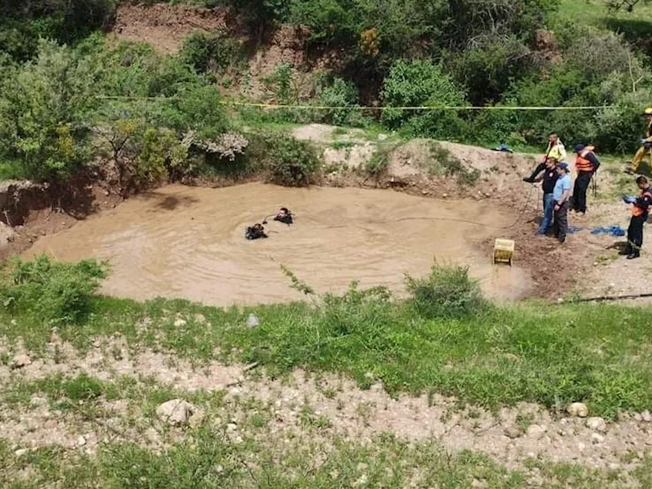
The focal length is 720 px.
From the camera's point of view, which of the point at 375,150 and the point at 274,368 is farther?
the point at 375,150

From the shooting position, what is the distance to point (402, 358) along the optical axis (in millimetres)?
9027

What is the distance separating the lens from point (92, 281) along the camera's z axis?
10685 millimetres

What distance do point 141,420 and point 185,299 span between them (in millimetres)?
3719

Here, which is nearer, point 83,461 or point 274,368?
point 83,461

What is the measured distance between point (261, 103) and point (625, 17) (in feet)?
41.9

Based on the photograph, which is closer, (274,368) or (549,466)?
(549,466)

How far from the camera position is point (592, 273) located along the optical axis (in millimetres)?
12244

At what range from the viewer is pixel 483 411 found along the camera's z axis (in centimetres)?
814

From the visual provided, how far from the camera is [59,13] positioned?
22.5 metres

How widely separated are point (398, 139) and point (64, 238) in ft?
26.3

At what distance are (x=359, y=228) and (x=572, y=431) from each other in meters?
7.59

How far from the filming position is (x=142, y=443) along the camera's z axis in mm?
7505

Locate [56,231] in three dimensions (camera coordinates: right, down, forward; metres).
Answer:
(-5.48, -0.27, 14.65)

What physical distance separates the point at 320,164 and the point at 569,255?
20.9ft

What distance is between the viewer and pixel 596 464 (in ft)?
24.0

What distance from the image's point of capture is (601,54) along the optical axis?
18467 millimetres

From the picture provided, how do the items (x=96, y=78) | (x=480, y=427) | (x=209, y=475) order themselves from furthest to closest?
(x=96, y=78), (x=480, y=427), (x=209, y=475)

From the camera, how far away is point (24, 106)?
14302 mm

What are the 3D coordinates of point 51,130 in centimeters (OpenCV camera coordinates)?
(-547, -228, 1436)

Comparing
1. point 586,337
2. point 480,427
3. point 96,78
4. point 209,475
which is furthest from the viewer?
point 96,78

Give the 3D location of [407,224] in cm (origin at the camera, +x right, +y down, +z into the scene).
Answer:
(170, -41, 1496)

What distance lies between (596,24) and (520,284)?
1359cm
